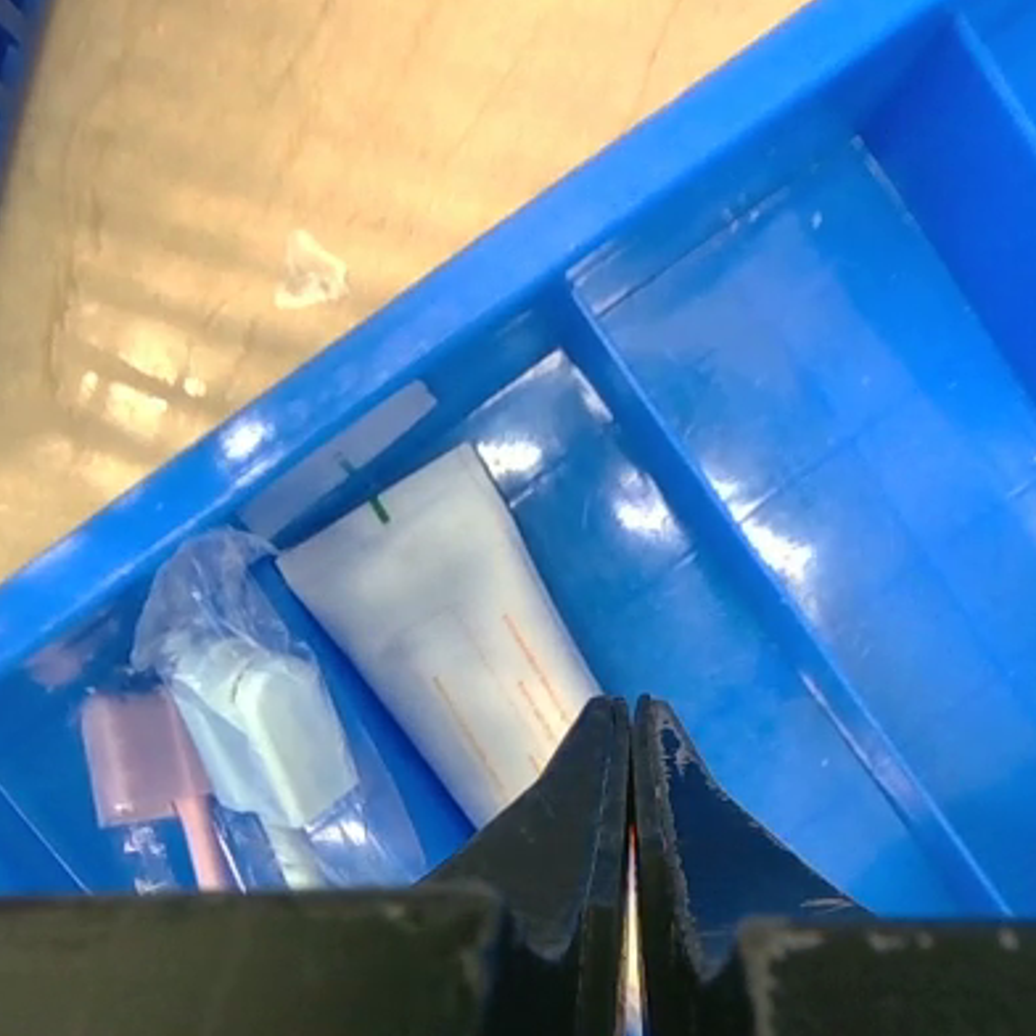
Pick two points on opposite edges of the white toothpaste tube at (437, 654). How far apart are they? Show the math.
Physical size ≈ 4.2 cm
Endpoints: (376, 693), (544, 587)
Apparent size = √((544 − 376)² + (693 − 587)²) = 199 px
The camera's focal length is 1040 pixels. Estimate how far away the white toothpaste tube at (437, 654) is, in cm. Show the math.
Distance from the camera = focal length × physical size ÷ apparent size = 1040 × 4.2 ÷ 199 = 21.9 cm
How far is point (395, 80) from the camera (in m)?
0.23
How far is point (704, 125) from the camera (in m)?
0.16
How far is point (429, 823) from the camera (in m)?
0.22
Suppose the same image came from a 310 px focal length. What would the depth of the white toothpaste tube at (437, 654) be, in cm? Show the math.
Distance from the camera = focal length × physical size ÷ apparent size = 310 × 4.2 ÷ 199 = 6.5 cm
